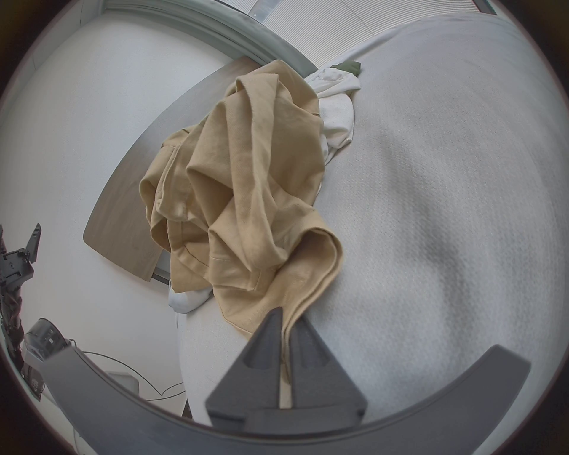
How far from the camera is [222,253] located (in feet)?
0.29

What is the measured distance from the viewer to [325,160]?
13.4 cm

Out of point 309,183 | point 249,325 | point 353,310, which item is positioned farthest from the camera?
point 309,183

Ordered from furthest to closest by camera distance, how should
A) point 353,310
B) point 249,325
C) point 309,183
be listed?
point 309,183
point 249,325
point 353,310

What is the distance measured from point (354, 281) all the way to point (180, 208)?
0.12 meters

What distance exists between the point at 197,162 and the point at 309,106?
110 mm

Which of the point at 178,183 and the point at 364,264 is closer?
the point at 364,264

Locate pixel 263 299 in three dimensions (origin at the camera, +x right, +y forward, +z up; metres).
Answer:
(-0.013, 0.093, -0.046)

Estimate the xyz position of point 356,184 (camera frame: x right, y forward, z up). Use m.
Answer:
(0.049, 0.096, 0.030)

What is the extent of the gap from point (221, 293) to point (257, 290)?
0.03 meters

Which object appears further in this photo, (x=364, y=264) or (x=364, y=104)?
(x=364, y=104)

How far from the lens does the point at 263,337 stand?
0.06 m

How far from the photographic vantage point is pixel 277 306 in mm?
85

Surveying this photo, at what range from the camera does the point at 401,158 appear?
0.239 ft

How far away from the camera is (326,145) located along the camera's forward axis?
127 millimetres

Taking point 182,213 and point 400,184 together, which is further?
point 182,213

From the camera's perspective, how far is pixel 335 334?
6.3 centimetres

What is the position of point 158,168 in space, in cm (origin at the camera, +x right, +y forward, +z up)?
(-11.7, 11.4, 5.5)

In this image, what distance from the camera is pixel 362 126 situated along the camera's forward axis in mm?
114

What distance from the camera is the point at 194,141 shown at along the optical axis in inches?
3.65

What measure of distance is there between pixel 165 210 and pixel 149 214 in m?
0.07

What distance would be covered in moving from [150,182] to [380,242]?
7.36 inches

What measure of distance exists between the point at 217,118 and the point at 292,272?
9.9cm
